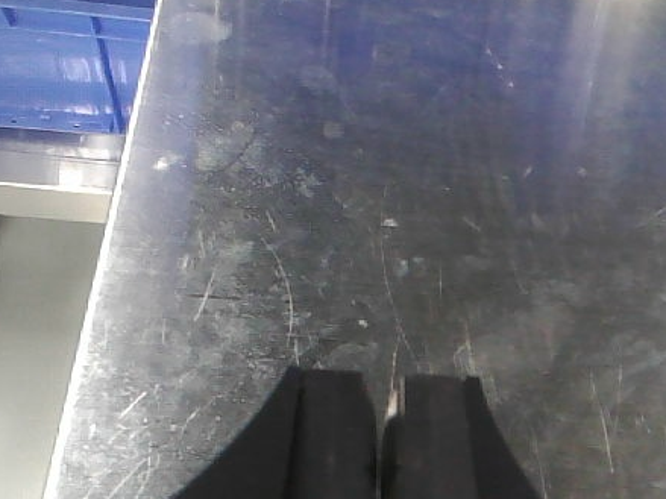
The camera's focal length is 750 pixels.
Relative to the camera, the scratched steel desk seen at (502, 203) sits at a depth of 0.281 m.
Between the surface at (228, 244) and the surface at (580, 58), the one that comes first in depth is the surface at (228, 244).
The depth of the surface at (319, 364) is 0.246 m.
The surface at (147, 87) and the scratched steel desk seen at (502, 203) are 0.144 m apart.
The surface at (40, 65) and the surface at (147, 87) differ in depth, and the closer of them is the surface at (147, 87).
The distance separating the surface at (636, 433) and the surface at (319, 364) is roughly 0.105 m.
